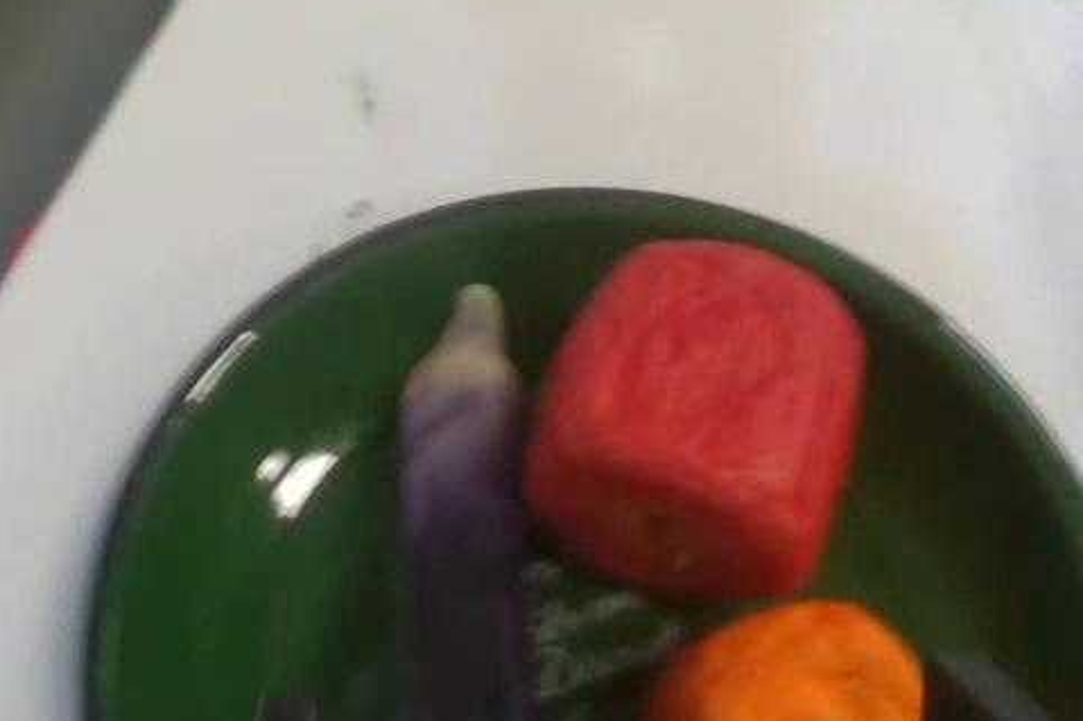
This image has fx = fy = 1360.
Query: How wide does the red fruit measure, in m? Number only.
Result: 0.062
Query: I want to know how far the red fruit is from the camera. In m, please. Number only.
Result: 0.272
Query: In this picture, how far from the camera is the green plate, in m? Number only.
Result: 0.319
